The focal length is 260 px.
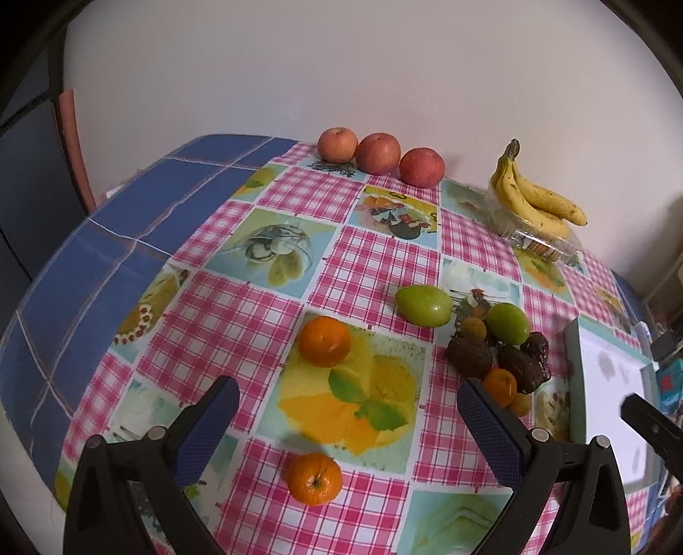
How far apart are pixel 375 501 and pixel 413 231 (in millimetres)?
296

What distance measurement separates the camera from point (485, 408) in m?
0.08

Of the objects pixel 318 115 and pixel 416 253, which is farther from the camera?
pixel 318 115

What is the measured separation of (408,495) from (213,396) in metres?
0.16

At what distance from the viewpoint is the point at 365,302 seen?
0.815 feet

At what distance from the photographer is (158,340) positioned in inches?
7.57

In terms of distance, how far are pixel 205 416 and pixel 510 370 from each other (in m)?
0.24

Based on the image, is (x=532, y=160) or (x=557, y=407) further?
(x=532, y=160)

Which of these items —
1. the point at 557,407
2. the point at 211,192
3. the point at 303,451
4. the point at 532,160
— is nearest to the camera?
the point at 303,451

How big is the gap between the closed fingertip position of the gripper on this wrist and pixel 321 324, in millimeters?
66

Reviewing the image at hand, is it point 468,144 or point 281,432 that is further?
point 468,144

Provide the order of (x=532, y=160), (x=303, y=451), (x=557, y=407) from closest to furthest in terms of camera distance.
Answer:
1. (x=303, y=451)
2. (x=557, y=407)
3. (x=532, y=160)

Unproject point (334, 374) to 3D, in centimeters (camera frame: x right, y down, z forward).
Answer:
(-0.9, 5.9, 20.3)

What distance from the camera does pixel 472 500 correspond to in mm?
145

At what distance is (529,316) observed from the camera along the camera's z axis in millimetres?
268

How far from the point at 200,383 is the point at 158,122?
771 millimetres

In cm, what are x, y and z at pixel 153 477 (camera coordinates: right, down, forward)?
(-5.1, 4.7, 4.3)

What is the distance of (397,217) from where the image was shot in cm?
33.1

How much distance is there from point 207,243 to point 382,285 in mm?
204

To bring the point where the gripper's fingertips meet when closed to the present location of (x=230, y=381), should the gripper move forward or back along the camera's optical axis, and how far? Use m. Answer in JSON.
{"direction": "back", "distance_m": 0.033}

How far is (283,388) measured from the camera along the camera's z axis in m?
0.19

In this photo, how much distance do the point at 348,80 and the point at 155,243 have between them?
0.43 meters

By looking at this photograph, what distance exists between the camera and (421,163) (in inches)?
14.60

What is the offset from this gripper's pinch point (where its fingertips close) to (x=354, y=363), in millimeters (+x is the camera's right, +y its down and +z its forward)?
(7, 16, 80)

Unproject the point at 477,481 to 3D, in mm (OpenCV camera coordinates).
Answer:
(107, 147, 156)

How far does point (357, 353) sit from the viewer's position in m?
0.22

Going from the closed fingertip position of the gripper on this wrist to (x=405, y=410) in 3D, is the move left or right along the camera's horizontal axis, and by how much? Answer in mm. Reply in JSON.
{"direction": "right", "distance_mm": 48}
